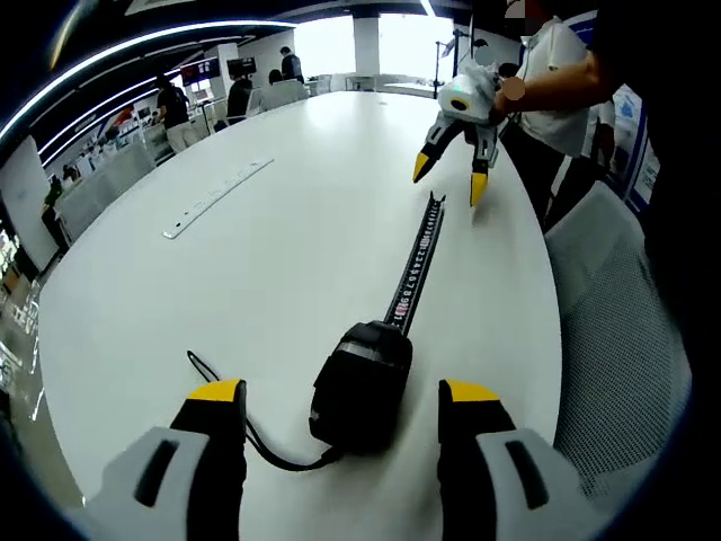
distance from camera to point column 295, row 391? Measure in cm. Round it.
18
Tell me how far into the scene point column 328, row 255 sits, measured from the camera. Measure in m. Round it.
0.28
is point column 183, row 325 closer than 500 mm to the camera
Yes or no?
Yes.
